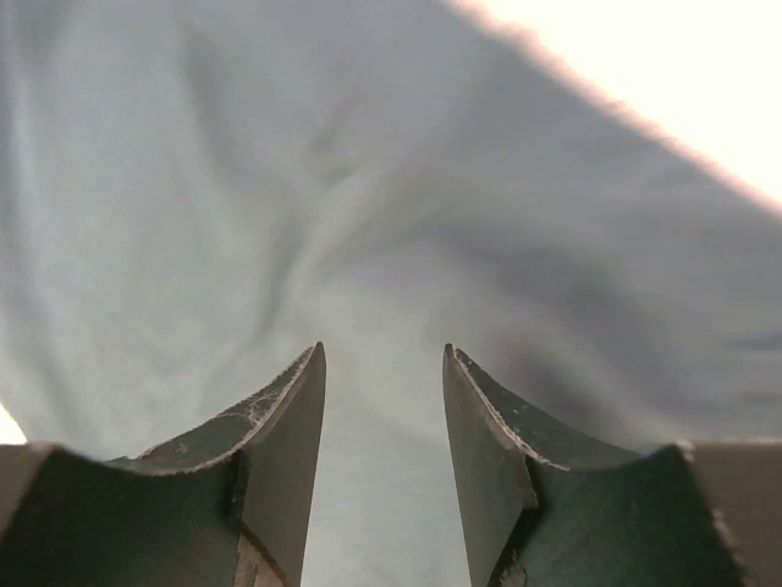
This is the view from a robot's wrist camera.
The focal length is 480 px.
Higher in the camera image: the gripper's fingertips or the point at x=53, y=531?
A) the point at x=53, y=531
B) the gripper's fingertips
B
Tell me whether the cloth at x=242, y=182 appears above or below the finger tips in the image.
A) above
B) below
A
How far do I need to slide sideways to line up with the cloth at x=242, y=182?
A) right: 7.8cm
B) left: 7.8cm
B
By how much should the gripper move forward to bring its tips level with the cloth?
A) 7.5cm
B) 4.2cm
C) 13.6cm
C
